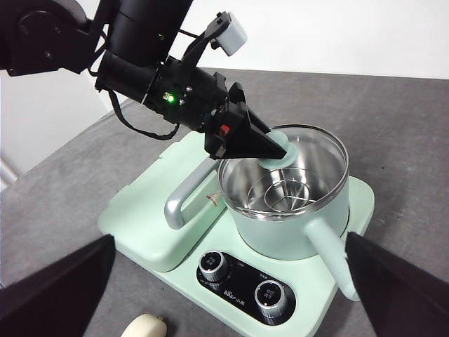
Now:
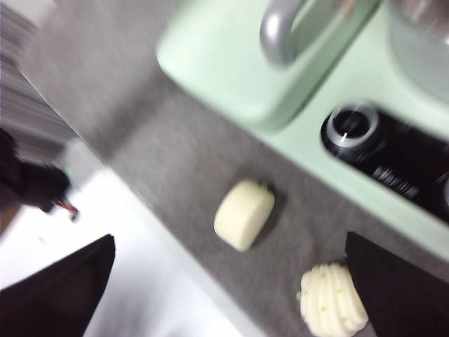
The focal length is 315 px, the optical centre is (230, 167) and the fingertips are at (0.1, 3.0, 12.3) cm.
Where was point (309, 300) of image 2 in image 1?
out of view
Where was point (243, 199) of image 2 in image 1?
[142, 324]
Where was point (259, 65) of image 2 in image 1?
[163, 227]
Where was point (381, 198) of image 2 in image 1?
[228, 310]
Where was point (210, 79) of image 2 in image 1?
[132, 235]
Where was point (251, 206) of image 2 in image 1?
[147, 328]
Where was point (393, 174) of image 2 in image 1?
[233, 294]
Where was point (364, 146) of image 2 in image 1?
[218, 275]
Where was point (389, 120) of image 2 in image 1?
[233, 261]
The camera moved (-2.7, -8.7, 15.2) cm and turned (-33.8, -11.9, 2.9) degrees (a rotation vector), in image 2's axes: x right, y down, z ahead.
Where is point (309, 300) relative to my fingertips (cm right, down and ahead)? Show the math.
Same point in image 1: out of view, so can't triangulate
Depth ≈ 25.7 cm
Right of the camera ≈ 6.4 cm
Down from the camera ≈ 10.7 cm
Offset = (right, down, depth) − fingertips = (6.4, 10.7, 25.7) − (0.1, 3.0, 12.3) = (6.3, 7.7, 13.4) cm
Between the fingers? no
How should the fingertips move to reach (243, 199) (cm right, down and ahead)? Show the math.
Same point in image 1: (142, 324)
Lens distortion: small
Corrected for the turn = (142, 324) rotated by (33.8, 11.9, -2.9) degrees = (219, 127)
Parallax in y = 127 − 199 = -72 px
Pixels from centre = 127 − 167 = -40 px
Depth = (focal length × move down − pixels from centre × move ahead) ÷ parallax = (315 × (-8.7) − (-40) × 15.2) ÷ (-72) = (-2740.5 − (-608)) ÷ (-72) = -2132.5 ÷ (-72) = 29.6 cm
Right of the camera = (x − centre x) × depth ÷ focal length = (243 − 230) × 29.6 ÷ 315 = 1.2 cm
Down from the camera = (y − centre y) × depth ÷ focal length = (199 − 167) × 29.6 ÷ 315 = 3.0 cm
Offset = (right, down, depth) − fingertips = (1.2, 3.0, 29.6) − (0.1, 3.0, 12.3) = (1.1, 0.0, 17.3) cm
Between the fingers? no
